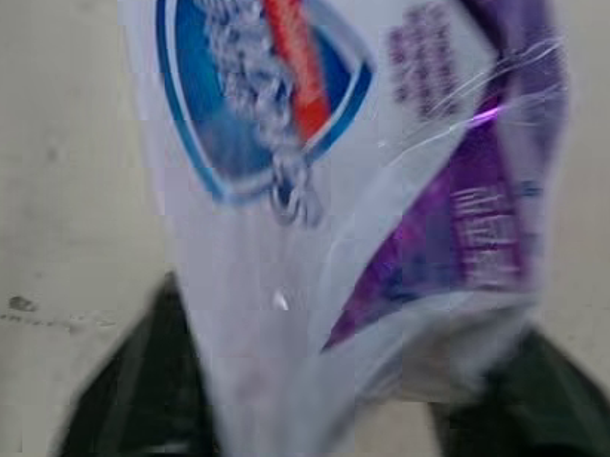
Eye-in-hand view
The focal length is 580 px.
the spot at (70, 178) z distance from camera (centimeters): 10
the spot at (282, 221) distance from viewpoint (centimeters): 8
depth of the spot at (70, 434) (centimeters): 7
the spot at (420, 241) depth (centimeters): 8
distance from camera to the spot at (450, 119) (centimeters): 8
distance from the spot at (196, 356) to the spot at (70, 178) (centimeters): 4
